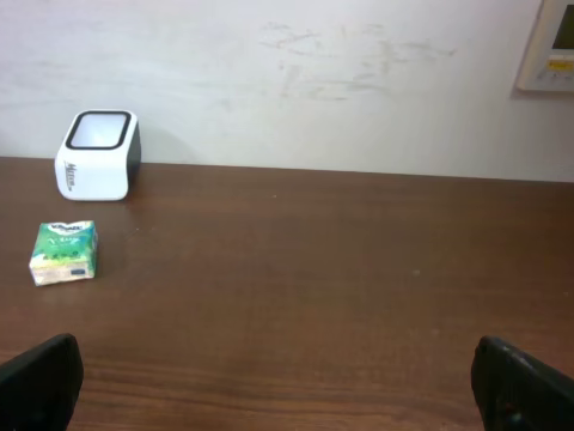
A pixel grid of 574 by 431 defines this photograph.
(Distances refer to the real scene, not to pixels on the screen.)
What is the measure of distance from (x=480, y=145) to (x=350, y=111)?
8.56 inches

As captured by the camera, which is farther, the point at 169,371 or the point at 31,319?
the point at 31,319

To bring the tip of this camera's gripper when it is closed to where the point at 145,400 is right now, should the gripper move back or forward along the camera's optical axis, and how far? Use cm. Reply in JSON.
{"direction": "forward", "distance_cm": 16.9}

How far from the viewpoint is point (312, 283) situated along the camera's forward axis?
0.39 m

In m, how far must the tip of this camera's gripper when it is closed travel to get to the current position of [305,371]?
0.22

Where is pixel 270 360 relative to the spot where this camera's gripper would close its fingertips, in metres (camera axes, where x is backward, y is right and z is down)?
(-0.206, -0.009, 0.078)

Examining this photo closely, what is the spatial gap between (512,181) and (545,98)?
0.438 feet

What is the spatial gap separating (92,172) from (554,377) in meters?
0.52

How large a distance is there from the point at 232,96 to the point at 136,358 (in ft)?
1.35

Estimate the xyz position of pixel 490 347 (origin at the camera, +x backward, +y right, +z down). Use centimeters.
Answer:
(-8.9, 4.6, 3.0)

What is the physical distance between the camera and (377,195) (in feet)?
1.88

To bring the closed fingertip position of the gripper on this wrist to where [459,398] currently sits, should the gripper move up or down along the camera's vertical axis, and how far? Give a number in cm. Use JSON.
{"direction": "down", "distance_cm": 9.7}

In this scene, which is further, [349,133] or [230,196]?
[349,133]

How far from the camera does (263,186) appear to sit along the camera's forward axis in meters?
0.57

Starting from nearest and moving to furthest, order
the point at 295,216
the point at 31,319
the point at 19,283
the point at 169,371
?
the point at 169,371 < the point at 31,319 < the point at 19,283 < the point at 295,216

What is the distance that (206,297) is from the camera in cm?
35.8

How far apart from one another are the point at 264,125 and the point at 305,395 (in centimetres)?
42.9

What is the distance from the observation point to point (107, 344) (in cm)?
30.3

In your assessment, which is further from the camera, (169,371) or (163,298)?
(163,298)

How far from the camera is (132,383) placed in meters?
0.28

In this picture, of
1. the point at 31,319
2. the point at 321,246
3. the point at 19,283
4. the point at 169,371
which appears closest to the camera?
the point at 169,371

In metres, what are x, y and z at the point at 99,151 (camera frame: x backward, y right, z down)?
(-0.489, -0.241, -0.082)

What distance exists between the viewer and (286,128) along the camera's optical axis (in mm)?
609

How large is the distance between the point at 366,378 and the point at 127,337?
7.56 inches

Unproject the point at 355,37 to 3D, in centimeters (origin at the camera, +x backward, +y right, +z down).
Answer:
(-54.6, 9.6, -25.0)

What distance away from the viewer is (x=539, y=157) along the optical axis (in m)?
0.64

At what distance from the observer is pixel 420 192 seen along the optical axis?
590 mm
